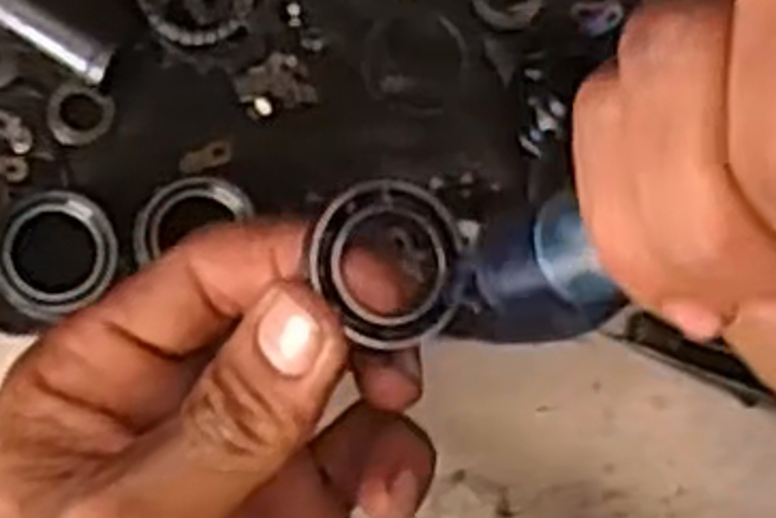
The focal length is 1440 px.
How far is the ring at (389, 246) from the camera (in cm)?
27.5
